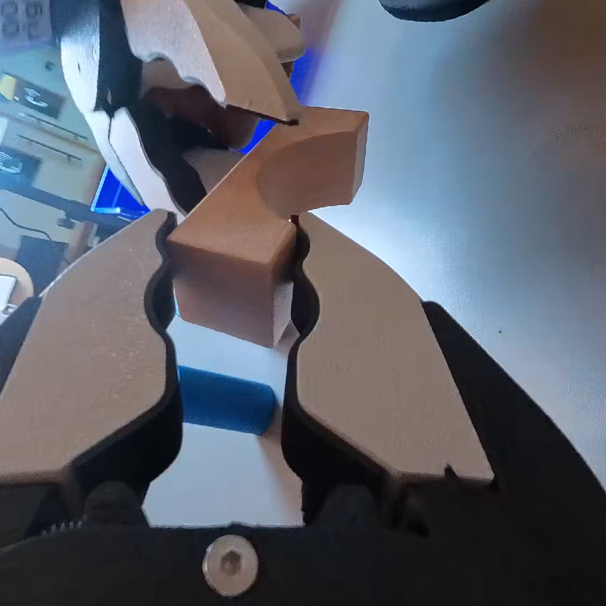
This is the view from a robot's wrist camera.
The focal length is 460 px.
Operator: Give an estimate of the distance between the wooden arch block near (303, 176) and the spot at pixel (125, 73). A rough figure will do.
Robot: 10 centimetres
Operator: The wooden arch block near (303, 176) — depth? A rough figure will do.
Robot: 15 centimetres
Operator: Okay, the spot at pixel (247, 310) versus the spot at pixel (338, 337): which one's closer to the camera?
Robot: The spot at pixel (338, 337)
